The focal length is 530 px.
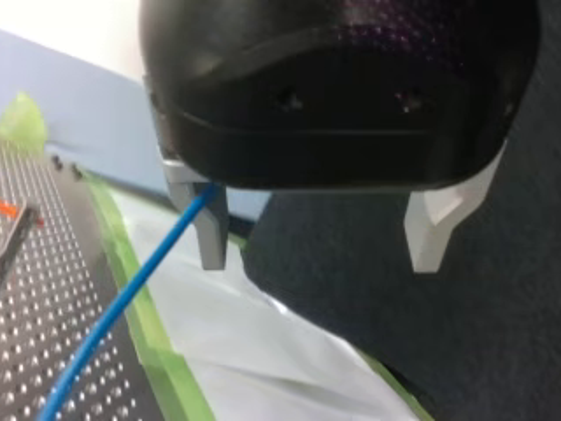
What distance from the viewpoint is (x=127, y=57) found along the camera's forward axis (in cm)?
131.9

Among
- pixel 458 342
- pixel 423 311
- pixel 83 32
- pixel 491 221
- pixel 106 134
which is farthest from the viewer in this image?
pixel 83 32

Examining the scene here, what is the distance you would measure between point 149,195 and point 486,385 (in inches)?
23.56

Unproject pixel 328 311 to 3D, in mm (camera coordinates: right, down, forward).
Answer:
(77, 161, 842)

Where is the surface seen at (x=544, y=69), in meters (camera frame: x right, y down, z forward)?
(0.280, -0.150, 0.572)

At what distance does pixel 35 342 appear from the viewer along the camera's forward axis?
0.394 metres

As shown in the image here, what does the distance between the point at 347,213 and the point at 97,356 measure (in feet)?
1.637

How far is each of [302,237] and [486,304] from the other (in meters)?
0.321

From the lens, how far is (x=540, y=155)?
0.580m

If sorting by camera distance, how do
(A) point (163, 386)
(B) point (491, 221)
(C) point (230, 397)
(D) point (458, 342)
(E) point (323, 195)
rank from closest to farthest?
(A) point (163, 386) < (C) point (230, 397) < (B) point (491, 221) < (D) point (458, 342) < (E) point (323, 195)

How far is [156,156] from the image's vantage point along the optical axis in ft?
3.437

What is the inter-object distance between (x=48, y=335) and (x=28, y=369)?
0.048 m

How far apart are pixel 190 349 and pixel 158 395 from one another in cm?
9.5

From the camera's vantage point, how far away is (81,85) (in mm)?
1152

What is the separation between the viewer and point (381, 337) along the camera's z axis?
0.801 metres

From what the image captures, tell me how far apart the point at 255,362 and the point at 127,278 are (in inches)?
6.56

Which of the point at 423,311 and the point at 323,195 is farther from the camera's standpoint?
the point at 323,195

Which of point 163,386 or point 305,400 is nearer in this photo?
point 163,386

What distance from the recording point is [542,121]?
580mm

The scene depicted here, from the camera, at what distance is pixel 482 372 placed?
2.088 feet

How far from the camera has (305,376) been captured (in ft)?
2.038

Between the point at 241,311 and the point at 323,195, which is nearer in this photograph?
the point at 241,311

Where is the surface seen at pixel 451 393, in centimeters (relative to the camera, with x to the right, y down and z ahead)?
(22.3, 23.9, 68.9)
